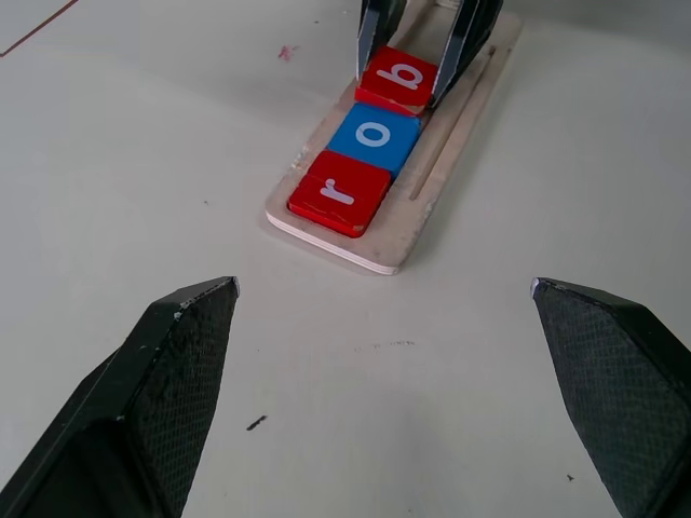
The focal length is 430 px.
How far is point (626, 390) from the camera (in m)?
0.07
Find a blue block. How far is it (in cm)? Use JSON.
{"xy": [378, 137], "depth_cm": 18.1}
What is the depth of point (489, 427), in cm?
14.2
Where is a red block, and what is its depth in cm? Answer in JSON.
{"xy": [339, 194], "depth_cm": 16.8}
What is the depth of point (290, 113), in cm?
19.9
